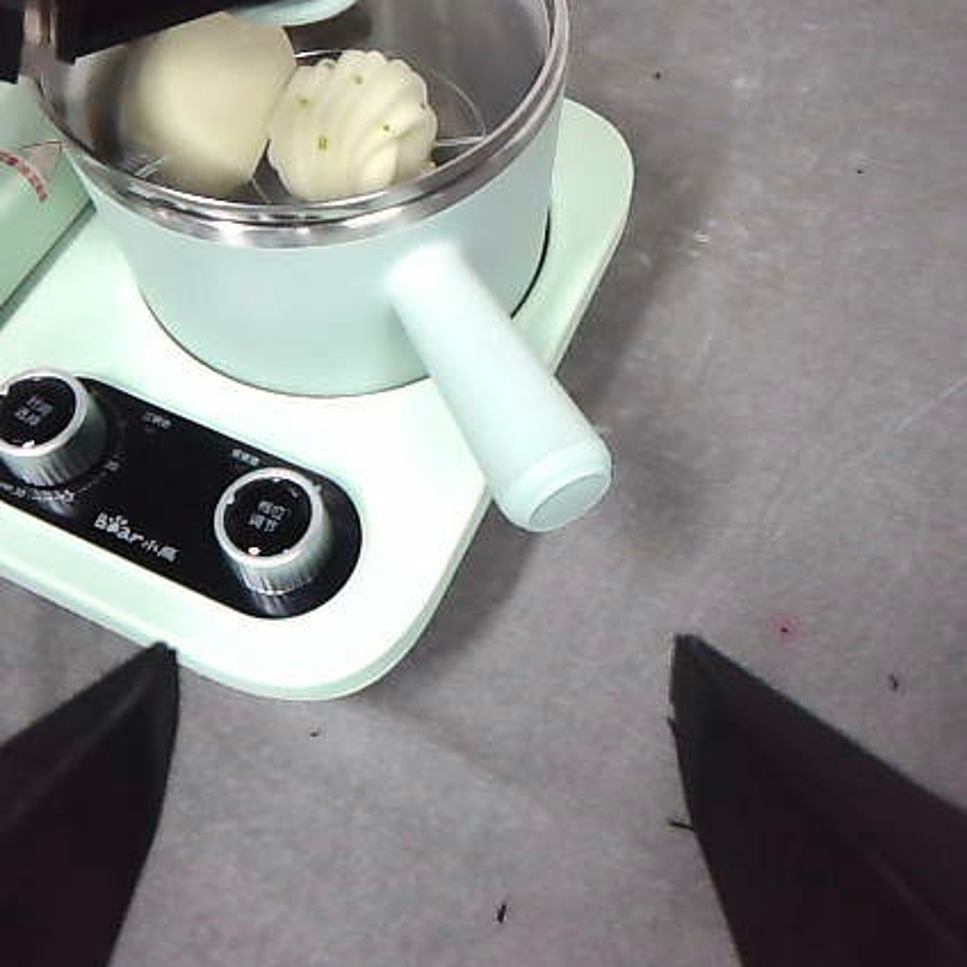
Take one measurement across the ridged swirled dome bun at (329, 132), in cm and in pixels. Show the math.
True size ≈ 5.5 cm
Opposite edges: (268, 153), (430, 99)
Size in pixels = sqrt((430 - 268)^2 + (153 - 99)^2) = 171 px
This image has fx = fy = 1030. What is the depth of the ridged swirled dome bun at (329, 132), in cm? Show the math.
Distance = focal length * true size / size in pixels = 1030 * 5.5 / 171 = 33.1 cm
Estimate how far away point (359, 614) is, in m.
0.304
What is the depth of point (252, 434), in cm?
33.8
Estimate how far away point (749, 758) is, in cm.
9.5
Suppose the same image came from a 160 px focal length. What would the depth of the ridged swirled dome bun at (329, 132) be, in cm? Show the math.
Distance = focal length * true size / size in pixels = 160 * 5.5 / 171 = 5.1 cm
